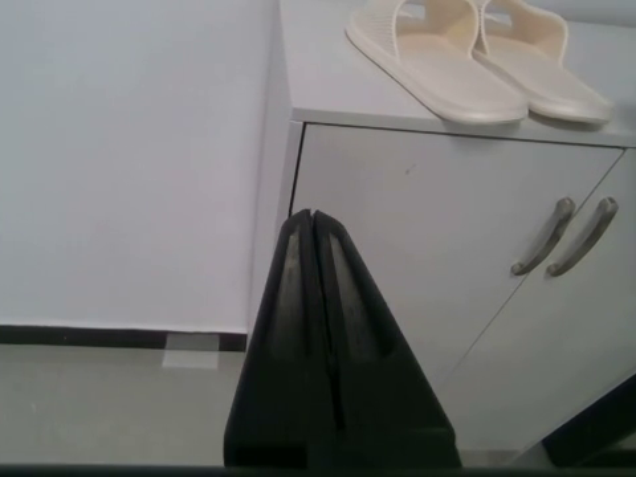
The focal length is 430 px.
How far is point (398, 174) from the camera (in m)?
0.34
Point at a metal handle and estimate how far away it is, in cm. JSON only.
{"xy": [565, 207], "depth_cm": 36.7}
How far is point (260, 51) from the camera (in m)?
0.56
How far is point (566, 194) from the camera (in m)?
0.37
